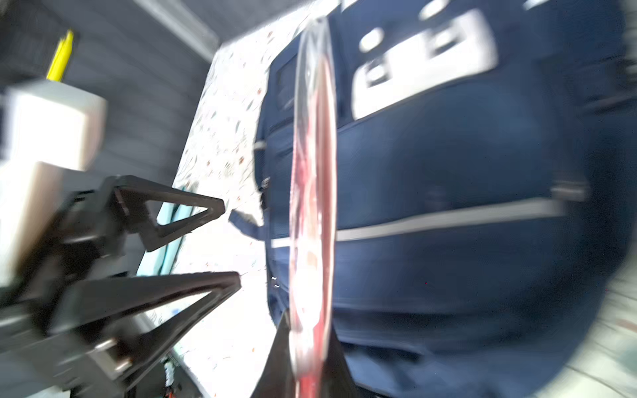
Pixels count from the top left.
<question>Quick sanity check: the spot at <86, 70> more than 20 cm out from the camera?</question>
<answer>yes</answer>
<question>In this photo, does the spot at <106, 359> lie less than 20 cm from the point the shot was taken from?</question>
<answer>yes</answer>
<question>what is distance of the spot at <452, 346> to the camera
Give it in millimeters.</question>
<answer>I'd say 155 mm.</answer>
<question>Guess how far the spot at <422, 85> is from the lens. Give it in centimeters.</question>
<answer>19.6 cm from the camera.</answer>
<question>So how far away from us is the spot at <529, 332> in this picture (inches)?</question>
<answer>Roughly 5.5 in.</answer>
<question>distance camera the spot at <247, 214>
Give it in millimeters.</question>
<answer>Depth: 417 mm.</answer>
